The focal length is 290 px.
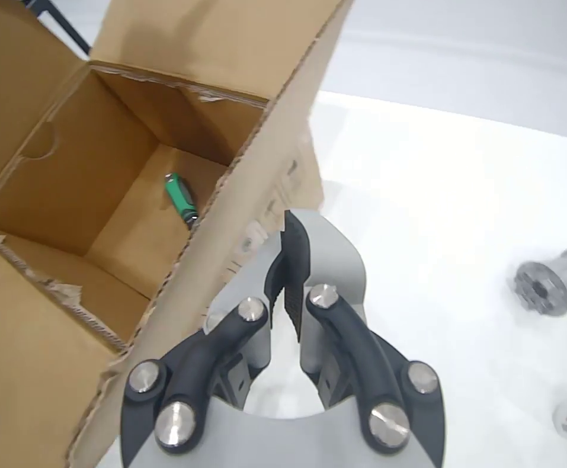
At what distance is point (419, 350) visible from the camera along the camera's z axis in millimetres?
306

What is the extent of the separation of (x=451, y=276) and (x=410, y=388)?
296 mm

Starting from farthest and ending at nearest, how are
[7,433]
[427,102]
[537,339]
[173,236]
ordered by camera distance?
[427,102] → [173,236] → [537,339] → [7,433]

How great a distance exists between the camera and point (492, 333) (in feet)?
0.962

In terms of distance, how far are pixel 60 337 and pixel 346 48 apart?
4.889 feet

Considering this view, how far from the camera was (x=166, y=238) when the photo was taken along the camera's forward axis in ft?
1.358

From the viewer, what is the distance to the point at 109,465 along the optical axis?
1.126ft

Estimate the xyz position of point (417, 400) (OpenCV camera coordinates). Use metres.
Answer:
(0.031, 0.040, 0.067)

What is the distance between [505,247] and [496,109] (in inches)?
40.31

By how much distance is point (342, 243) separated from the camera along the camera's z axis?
102mm

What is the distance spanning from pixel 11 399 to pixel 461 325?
0.394m

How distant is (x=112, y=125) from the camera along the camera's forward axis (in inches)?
15.70

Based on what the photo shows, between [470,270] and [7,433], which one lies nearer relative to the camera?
[7,433]

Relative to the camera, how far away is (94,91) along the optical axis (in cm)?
36.0

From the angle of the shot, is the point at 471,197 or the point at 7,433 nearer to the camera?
the point at 7,433

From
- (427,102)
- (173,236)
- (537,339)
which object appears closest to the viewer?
(537,339)

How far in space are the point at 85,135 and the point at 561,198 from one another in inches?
23.53

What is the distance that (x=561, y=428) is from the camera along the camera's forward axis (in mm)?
254

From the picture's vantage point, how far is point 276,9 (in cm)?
25.1

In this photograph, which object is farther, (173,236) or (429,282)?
(173,236)

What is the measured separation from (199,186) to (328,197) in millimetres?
193

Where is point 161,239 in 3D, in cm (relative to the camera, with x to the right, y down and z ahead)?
(-17.8, 1.4, 41.6)

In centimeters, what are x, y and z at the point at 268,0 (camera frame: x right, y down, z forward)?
(-1.6, -21.7, 25.5)
